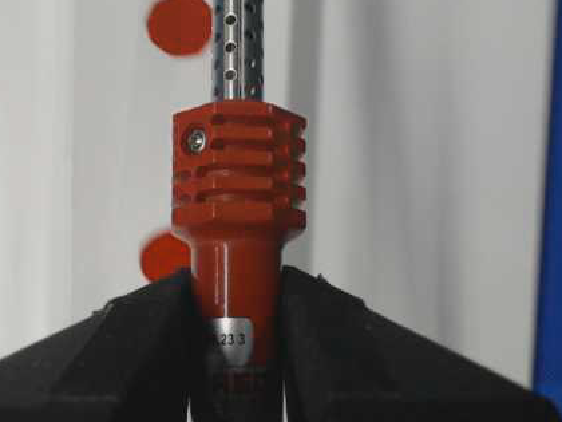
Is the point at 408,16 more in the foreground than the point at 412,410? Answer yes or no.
no

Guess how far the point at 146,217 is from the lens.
23 centimetres

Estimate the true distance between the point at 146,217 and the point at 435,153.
9 centimetres

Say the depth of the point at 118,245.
23 centimetres

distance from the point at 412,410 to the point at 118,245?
16 centimetres

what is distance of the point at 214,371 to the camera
14 centimetres

